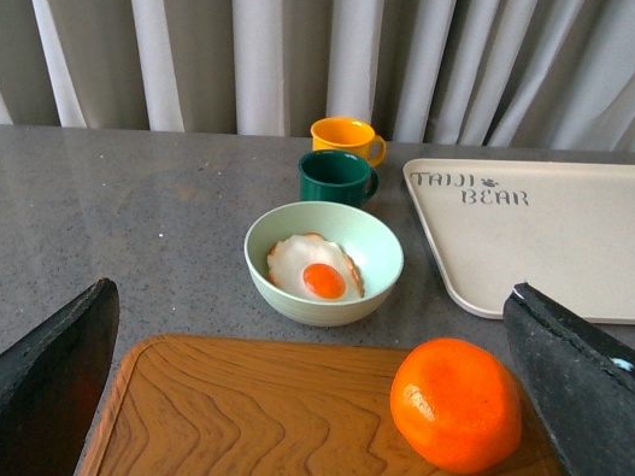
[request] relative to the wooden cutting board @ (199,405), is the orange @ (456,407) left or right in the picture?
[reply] right
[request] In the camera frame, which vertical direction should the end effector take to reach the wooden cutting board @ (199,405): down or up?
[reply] down
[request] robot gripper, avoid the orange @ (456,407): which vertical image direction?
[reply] up
